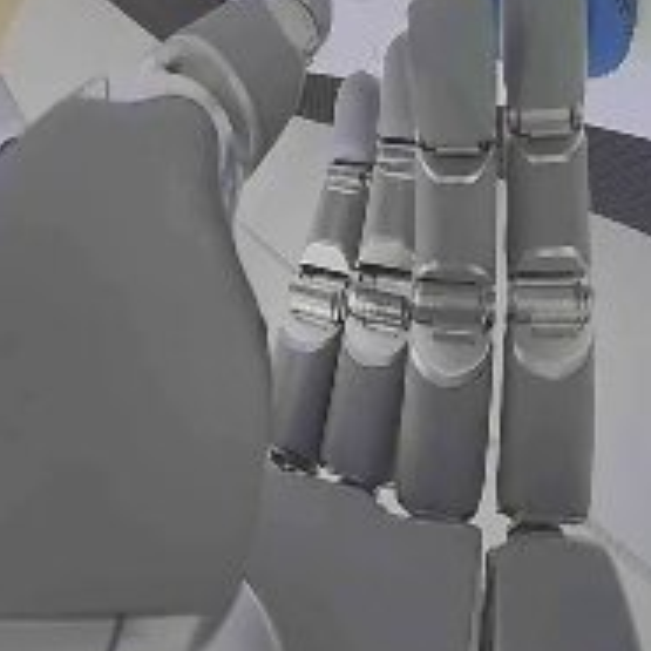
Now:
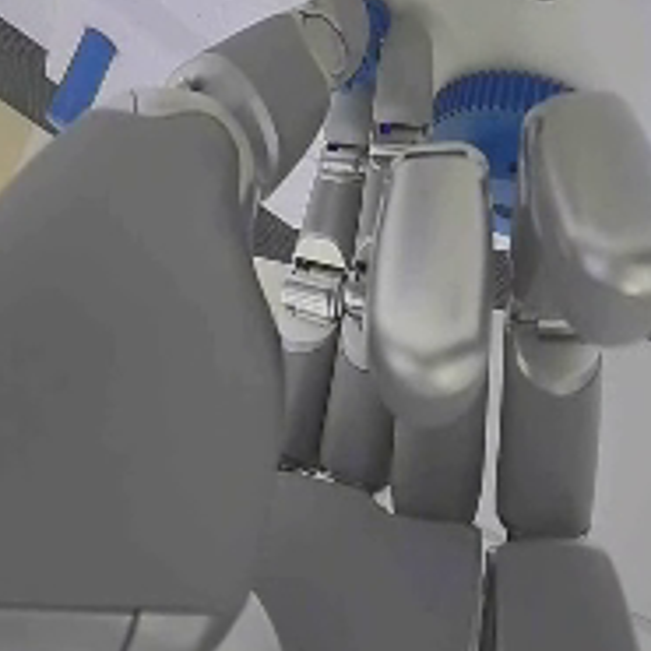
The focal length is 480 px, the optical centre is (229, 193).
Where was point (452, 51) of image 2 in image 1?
out of view
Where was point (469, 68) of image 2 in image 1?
out of view
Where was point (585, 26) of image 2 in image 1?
out of view
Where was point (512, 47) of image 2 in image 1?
out of view
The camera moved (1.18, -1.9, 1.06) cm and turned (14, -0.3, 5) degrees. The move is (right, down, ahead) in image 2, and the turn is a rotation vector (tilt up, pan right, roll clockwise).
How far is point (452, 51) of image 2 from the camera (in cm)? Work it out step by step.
In image 1: out of view, so can't triangulate
Depth by eye ≈ 11.5 cm
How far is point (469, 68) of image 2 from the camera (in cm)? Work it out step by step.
In image 1: out of view, so can't triangulate
Depth by eye ≈ 11.7 cm
